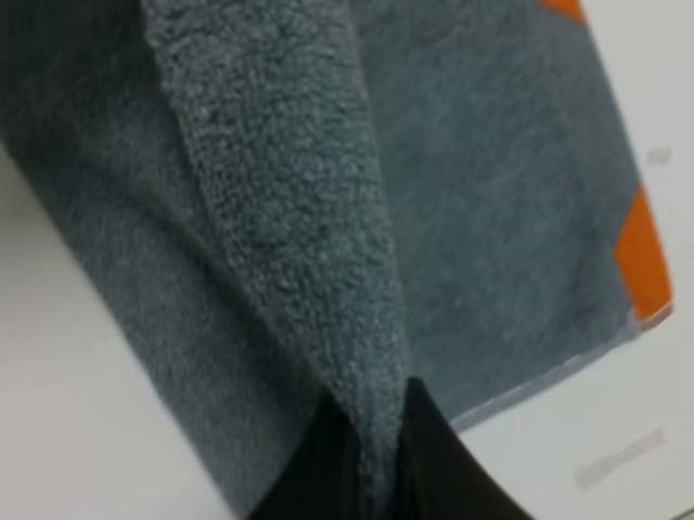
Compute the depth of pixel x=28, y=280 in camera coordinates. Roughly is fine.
21cm
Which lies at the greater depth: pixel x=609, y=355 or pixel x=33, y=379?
pixel x=609, y=355
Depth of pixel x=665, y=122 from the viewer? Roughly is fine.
25cm
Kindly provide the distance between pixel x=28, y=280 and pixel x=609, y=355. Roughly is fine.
21cm
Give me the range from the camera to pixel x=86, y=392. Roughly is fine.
22cm
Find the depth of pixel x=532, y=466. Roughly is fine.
26cm
